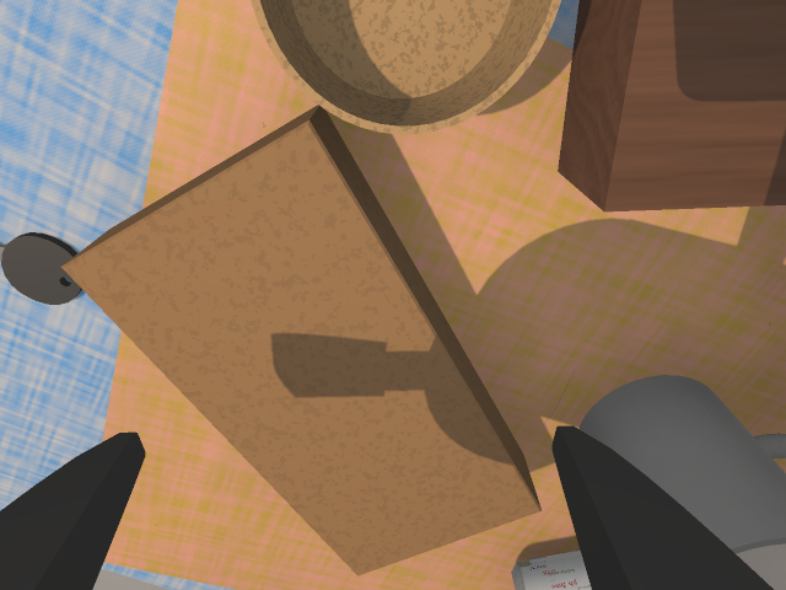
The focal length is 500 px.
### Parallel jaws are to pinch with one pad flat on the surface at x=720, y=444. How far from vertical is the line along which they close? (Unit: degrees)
90

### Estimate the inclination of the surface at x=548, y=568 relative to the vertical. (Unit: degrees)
27

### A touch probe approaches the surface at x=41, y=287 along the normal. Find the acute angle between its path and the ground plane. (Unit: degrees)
90

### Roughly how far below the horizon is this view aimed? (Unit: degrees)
61

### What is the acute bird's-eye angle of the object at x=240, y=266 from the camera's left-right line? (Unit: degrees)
62

